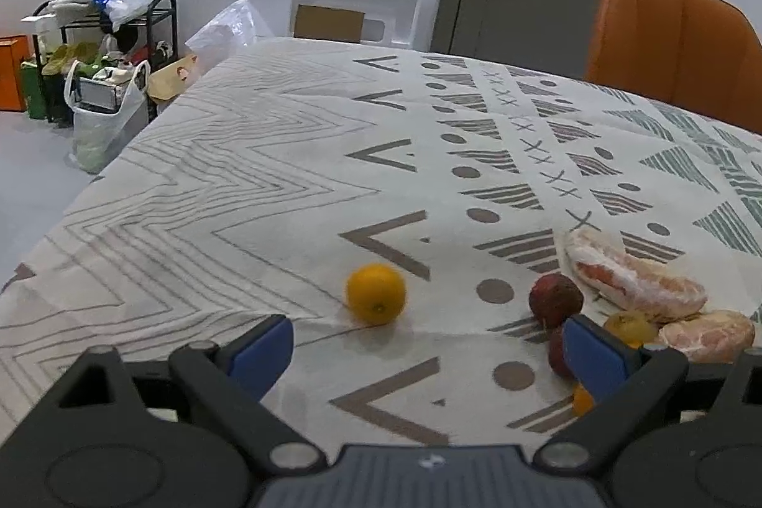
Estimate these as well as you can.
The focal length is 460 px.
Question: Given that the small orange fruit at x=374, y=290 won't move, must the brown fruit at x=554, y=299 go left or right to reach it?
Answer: left

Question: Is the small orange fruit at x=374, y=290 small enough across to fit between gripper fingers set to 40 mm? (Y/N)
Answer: Y

